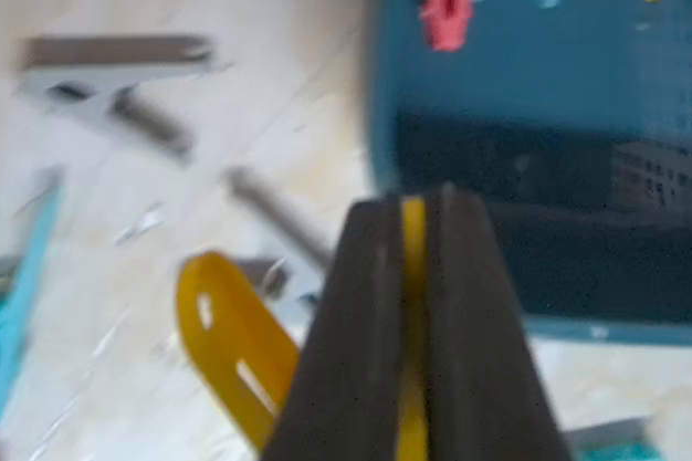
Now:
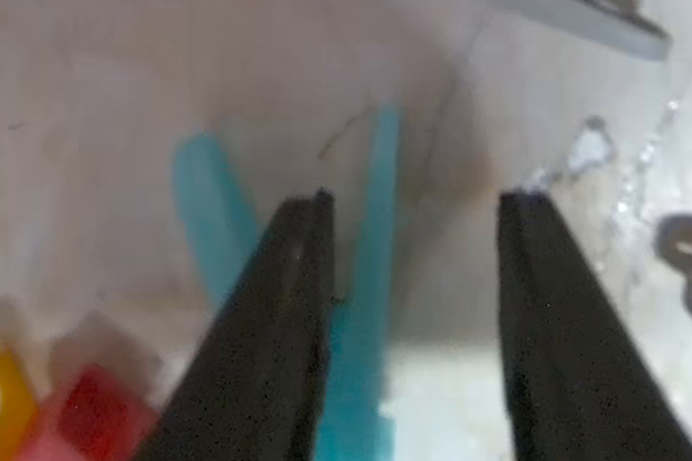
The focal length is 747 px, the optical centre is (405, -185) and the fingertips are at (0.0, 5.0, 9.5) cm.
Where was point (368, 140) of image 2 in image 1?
[42, 208]
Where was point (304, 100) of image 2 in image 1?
[11, 186]
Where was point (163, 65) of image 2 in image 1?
out of view
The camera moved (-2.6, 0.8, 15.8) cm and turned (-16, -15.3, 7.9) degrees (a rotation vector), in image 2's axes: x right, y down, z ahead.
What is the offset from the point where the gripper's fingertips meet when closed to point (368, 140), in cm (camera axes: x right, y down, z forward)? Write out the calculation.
In image 1: (42, 208)
Lens distortion: small, but non-square pixels can throw off triangulation
Depth ≈ 10.7 cm
Right of the camera ≈ -0.5 cm
Down from the camera ≈ 4.4 cm
From the fingertips = (right, down, depth) - fingertips = (-0.5, 4.4, 10.7) - (0.0, 5.0, 9.5) = (-0.5, -0.6, 1.2) cm
Is that point where the fingertips would close? maybe
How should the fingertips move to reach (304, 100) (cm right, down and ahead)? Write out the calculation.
In image 1: (11, 186)
Lens distortion: small, but non-square pixels can throw off triangulation
Depth ≈ 10.7 cm
Right of the camera ≈ -1.4 cm
Down from the camera ≈ 3.8 cm
From the fingertips = (right, down, depth) - fingertips = (-1.4, 3.8, 10.7) - (0.0, 5.0, 9.5) = (-1.4, -1.2, 1.2) cm
Is that point where the fingertips would close? no
